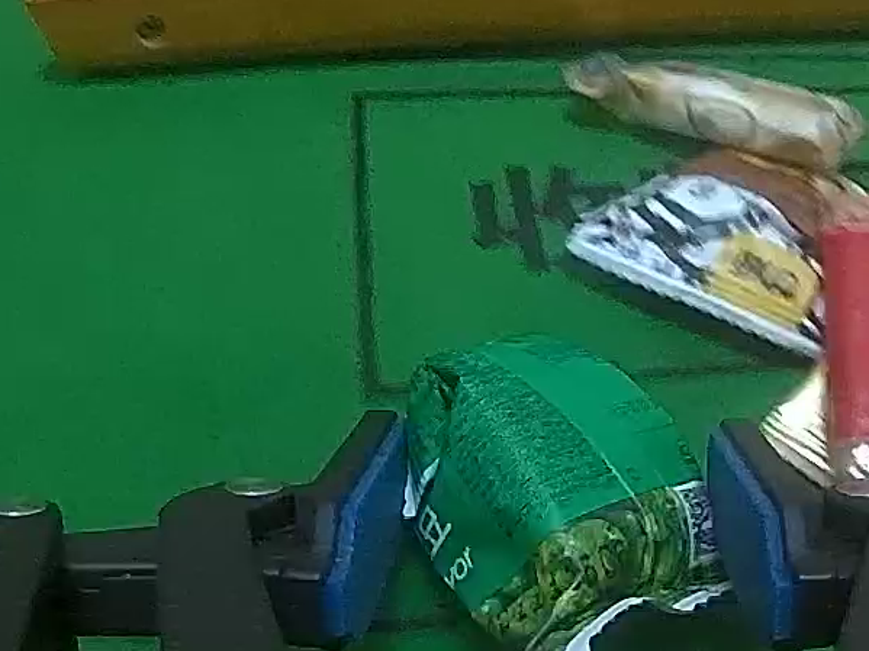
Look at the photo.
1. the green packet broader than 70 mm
nope
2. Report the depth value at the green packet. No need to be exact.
131 mm
